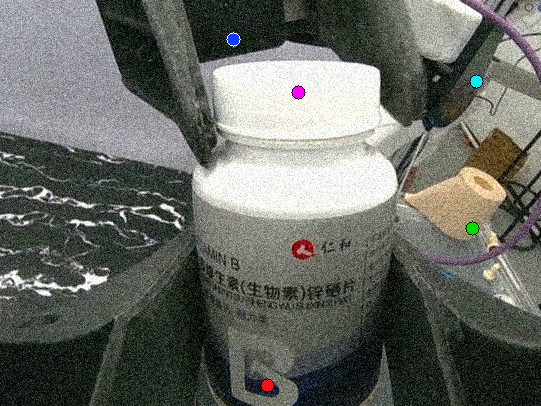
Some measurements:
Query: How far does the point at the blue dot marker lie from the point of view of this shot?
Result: 166 mm
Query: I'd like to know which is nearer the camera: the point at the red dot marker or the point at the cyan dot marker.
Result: the point at the red dot marker
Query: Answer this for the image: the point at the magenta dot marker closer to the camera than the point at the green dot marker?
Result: yes
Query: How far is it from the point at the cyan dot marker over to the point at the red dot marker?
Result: 422 mm
